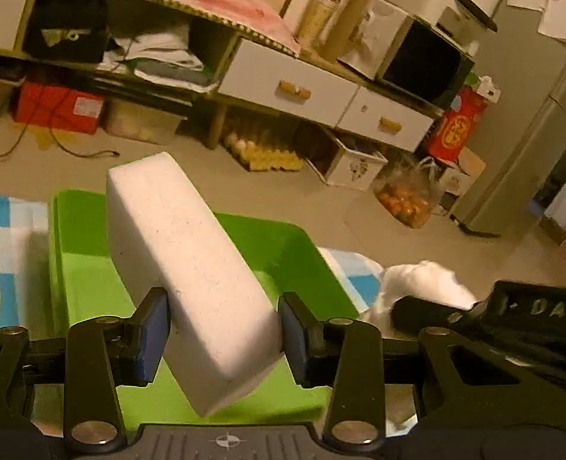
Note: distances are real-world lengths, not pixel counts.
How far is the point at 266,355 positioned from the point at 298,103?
1265mm

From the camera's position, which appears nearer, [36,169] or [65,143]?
[36,169]

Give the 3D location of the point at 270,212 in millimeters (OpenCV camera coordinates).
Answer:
(-34, -49, 1258)

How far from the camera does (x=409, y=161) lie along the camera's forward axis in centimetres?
175.4

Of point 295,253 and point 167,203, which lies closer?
point 167,203

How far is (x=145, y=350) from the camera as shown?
4.12 inches

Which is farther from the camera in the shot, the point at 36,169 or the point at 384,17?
the point at 384,17

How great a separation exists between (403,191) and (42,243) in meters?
1.541

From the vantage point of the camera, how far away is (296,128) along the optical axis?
5.651 feet

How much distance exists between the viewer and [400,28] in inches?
51.03

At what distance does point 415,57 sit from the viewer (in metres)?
1.385

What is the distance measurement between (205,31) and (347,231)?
754 mm

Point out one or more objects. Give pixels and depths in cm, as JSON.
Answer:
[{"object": "white sponge block", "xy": [184, 274], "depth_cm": 14.5}]

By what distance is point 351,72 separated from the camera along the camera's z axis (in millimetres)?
1423

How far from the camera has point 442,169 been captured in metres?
1.828

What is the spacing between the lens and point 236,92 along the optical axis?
1201 mm

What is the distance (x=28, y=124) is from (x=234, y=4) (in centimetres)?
64.3

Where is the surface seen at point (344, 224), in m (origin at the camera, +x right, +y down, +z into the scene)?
(0.202, -0.017, 1.436)
